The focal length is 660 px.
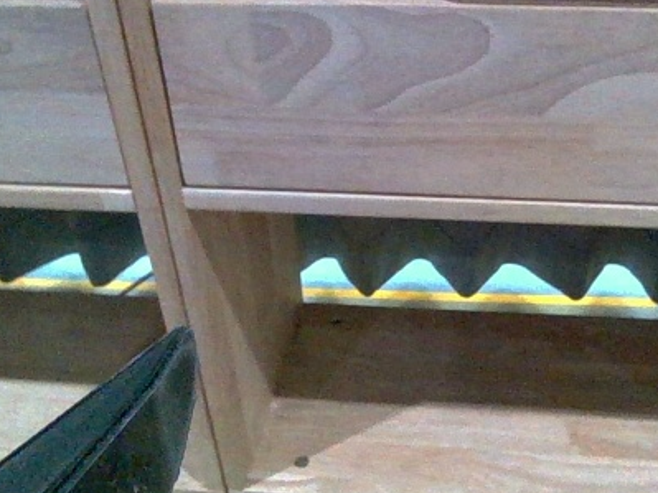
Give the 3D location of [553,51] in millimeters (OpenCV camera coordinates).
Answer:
(135, -117, 378)

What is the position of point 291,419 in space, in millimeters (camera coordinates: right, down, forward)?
(-41, 196, 770)

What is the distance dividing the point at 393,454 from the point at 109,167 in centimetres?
42.8

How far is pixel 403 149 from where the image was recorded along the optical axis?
43.6cm

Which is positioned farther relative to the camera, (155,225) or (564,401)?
(564,401)

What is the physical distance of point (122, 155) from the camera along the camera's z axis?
477mm

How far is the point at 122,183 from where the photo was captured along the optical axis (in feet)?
1.638

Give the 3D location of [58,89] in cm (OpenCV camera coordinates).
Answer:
(-18.1, -10.6, 45.9)

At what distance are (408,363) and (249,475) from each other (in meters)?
0.228

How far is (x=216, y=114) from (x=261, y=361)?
1.125 ft

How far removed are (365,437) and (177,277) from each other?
31.9 cm

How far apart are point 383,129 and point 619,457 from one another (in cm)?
48.2

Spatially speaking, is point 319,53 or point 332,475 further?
point 332,475

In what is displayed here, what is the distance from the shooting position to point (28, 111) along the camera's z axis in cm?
47.5

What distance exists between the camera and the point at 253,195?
0.483m

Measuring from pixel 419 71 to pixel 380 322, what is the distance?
1.719 ft

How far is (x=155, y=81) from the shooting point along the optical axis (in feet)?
1.438

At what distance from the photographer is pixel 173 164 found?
1.561ft

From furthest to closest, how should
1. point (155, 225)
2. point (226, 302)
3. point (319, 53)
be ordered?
1. point (226, 302)
2. point (155, 225)
3. point (319, 53)

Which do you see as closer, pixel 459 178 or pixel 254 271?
pixel 459 178

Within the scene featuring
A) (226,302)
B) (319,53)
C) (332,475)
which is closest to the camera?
(319,53)

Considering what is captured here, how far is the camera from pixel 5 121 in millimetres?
484

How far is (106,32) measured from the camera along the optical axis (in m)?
0.421
